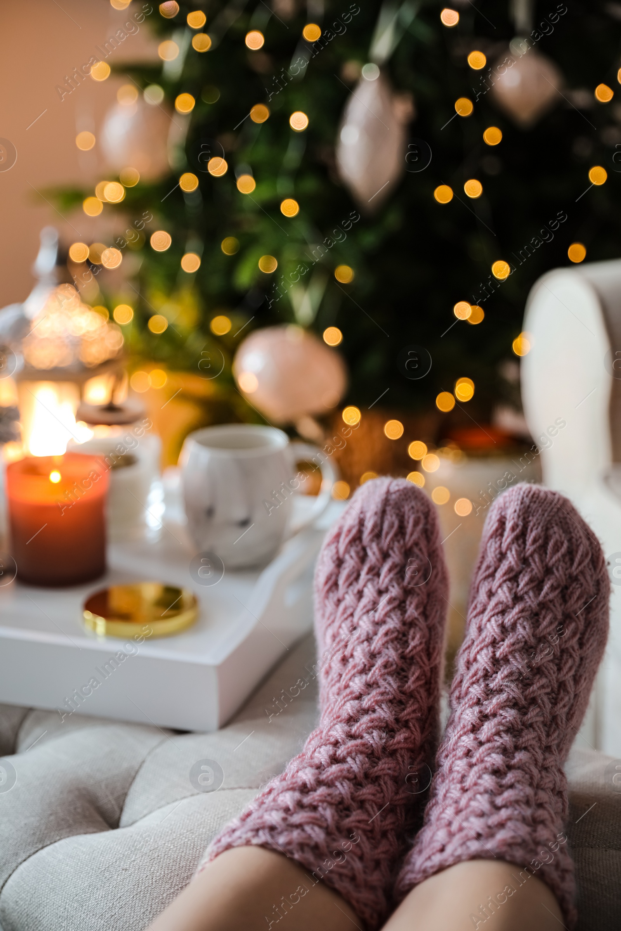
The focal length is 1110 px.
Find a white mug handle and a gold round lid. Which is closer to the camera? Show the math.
White mug handle: at (326, 480), depth ≈ 84.7 cm
Gold round lid: at (140, 610), depth ≈ 73.5 cm
Comparison: 73.5 < 84.7
Answer: gold round lid
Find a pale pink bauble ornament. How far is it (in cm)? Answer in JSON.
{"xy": [372, 141], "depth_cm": 109.3}
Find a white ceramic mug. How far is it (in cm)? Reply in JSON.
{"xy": [246, 491], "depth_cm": 78.9}
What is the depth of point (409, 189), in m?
1.208
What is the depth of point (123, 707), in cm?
71.8
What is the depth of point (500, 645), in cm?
66.4
